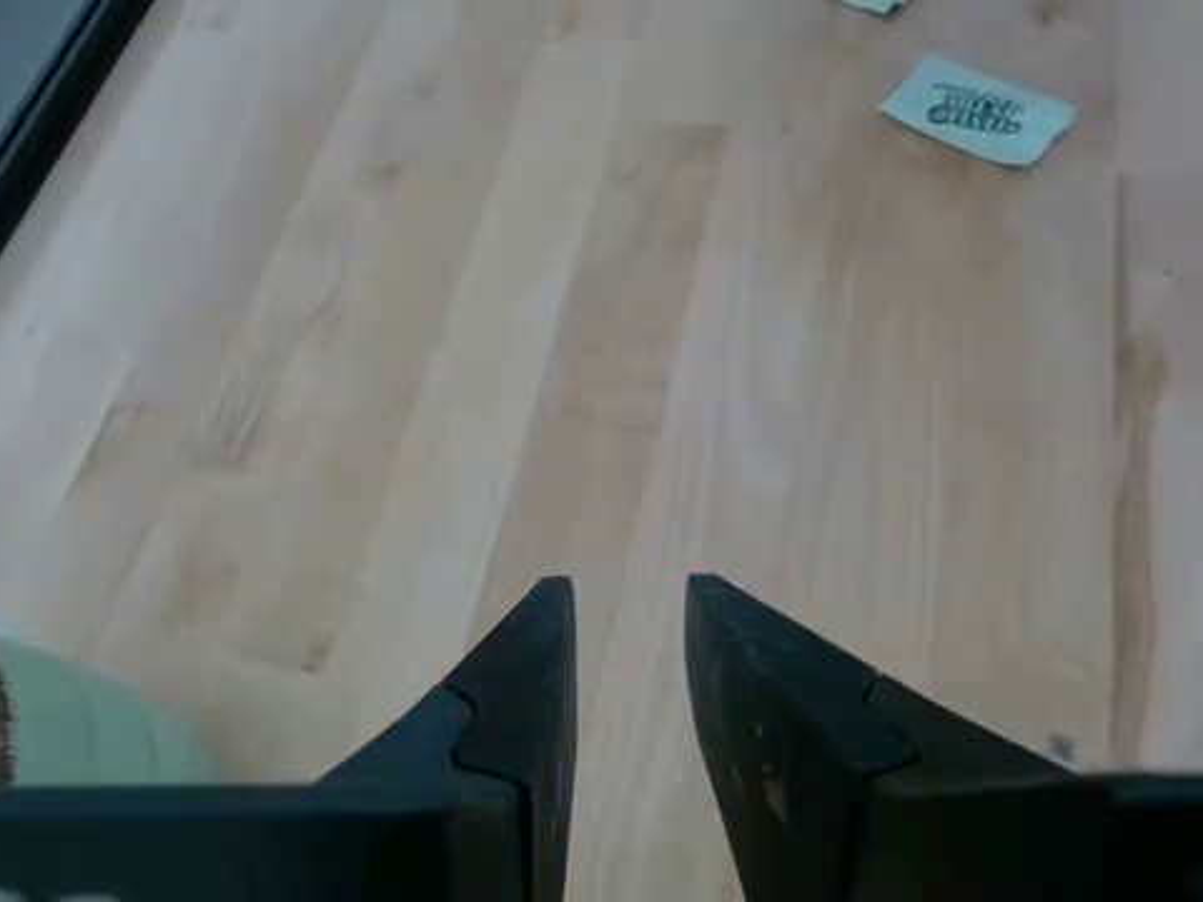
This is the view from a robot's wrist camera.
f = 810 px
- Check the length of the small white packet near column 988, row 116. In centimeters, please.
- 6.0cm
- What is the distance between the camera and the small white packet near column 988, row 116? In centimeters, please.
- 30.4cm
